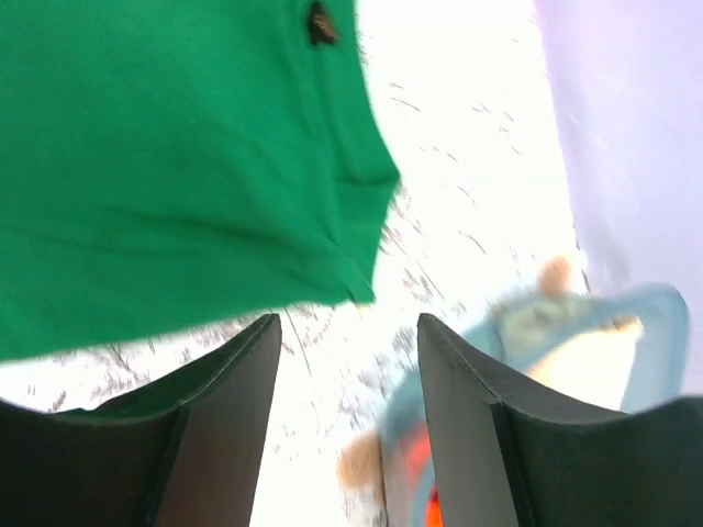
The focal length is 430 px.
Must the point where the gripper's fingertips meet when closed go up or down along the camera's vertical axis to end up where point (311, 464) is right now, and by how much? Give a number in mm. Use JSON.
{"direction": "down", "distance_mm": 102}

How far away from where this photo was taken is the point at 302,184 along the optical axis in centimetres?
21.1

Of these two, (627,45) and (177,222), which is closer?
(177,222)

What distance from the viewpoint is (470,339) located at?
0.305 meters

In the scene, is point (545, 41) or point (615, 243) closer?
point (545, 41)

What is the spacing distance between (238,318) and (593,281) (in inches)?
11.62

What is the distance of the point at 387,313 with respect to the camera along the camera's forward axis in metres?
0.263

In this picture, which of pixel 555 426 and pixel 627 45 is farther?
pixel 627 45

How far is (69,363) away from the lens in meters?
0.182

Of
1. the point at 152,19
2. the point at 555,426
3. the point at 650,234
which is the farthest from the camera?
the point at 650,234

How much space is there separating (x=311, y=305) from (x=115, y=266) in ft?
0.319

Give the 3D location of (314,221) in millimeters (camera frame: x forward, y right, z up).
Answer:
(219, -19, 24)

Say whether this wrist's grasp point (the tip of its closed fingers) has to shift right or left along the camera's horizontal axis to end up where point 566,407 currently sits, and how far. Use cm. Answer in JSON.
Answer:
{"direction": "right", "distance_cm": 3.7}

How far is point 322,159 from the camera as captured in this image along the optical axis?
21.4cm

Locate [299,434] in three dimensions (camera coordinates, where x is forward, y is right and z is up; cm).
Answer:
(25.4, -3.1, -9.8)

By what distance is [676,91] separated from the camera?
9.26 inches

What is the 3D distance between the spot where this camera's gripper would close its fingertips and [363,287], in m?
0.097

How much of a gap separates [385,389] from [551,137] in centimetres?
20.6

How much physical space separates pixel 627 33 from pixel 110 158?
0.897 feet

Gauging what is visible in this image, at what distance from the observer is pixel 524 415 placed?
0.064m

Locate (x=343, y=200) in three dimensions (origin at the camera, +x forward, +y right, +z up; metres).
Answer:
(0.226, -0.005, 0.036)

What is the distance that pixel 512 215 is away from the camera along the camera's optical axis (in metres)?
0.296

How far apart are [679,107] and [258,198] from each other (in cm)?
23.7

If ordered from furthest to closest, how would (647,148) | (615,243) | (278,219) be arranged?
(615,243) > (647,148) > (278,219)

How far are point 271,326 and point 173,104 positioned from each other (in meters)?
0.107

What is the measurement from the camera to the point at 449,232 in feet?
0.890

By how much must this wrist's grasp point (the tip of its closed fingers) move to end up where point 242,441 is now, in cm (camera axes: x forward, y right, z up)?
(-5.0, -2.4, -2.1)
